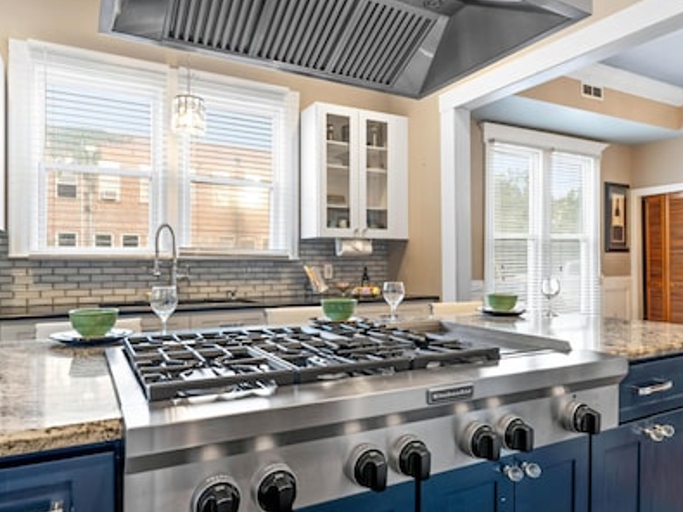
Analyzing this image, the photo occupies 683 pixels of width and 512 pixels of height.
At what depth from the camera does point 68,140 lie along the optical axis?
3.41m

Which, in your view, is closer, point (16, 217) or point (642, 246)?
point (16, 217)

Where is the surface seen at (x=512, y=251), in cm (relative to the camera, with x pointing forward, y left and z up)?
(540, -176, 3)

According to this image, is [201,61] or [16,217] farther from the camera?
[201,61]

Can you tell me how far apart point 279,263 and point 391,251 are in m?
1.20

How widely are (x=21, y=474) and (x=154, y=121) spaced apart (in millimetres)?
3393

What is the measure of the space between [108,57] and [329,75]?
2.35 meters

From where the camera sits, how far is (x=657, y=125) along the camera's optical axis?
5.80 meters

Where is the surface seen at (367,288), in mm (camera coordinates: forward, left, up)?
(4222, -204, -275)

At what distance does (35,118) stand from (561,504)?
3626mm

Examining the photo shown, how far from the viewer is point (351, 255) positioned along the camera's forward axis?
466 cm

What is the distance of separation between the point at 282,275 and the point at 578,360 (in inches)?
123

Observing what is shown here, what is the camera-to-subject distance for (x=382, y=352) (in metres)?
1.31

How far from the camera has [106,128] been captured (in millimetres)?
3546

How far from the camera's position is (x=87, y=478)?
0.78 m

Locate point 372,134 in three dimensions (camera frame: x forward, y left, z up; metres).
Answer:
(4.53, -0.26, 1.06)

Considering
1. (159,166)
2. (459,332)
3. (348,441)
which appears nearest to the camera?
(348,441)

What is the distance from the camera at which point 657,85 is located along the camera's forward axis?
5.76m

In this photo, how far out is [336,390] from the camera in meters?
1.02

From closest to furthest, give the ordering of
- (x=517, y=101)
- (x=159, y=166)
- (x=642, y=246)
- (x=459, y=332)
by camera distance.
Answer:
(x=459, y=332)
(x=159, y=166)
(x=517, y=101)
(x=642, y=246)

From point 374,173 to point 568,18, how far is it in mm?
2943

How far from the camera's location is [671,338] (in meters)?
1.82

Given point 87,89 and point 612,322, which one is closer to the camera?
point 612,322
